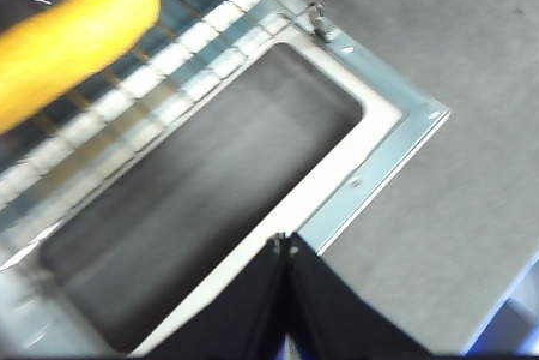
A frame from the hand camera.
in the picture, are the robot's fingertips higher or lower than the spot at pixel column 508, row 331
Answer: higher
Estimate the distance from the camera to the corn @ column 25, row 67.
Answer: approximately 11.3 inches
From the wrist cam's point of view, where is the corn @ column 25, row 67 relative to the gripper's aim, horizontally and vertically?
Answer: left 5.4 inches, up 0.3 inches
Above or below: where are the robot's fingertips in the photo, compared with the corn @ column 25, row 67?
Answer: below
